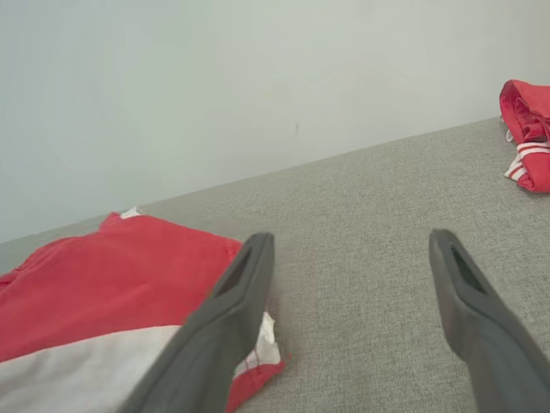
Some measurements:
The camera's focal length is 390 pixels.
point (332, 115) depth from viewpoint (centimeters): 59
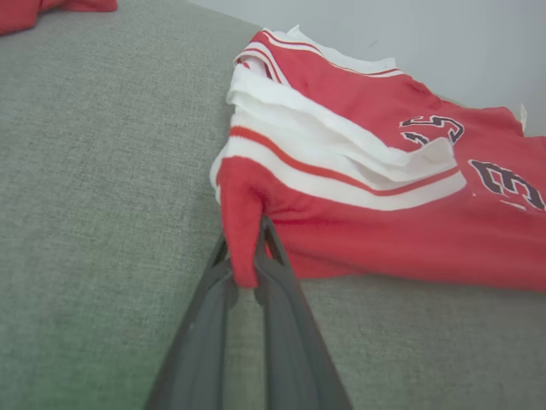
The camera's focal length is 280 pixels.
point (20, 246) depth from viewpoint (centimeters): 9
